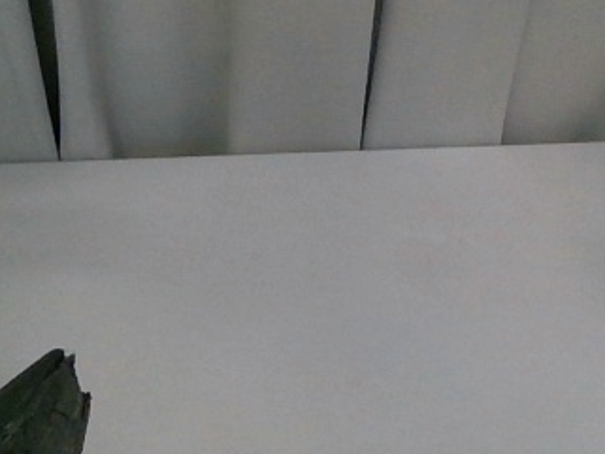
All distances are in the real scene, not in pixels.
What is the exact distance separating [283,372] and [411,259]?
0.402 feet

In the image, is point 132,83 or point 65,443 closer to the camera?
point 65,443

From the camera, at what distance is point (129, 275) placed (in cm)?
43.5

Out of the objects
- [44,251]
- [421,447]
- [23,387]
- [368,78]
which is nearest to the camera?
[23,387]

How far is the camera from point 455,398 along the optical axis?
1.190ft

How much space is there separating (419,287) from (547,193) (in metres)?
0.147

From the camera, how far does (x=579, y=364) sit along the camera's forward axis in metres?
0.384

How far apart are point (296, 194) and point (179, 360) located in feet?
0.552

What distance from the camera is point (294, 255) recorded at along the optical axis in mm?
456

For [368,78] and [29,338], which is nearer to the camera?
[29,338]

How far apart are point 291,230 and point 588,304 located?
183 mm

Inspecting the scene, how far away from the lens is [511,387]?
1.213 feet

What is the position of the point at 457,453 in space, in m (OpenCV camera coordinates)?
(0.069, 0.101, 0.335)

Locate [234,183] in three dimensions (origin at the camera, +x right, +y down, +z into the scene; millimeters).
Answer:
(-47, -30, 520)

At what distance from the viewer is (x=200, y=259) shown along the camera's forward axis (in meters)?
0.451

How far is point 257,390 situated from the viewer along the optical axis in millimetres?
363

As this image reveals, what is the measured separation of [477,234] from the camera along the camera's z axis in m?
0.478

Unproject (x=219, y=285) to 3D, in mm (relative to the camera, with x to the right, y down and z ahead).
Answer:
(-47, 33, 431)

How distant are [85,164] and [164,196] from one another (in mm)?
73

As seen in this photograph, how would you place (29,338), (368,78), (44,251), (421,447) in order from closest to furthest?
(421,447) < (29,338) < (44,251) < (368,78)

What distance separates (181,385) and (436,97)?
0.279 meters

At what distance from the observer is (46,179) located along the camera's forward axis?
51.7 centimetres

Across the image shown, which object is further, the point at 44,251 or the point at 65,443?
the point at 44,251
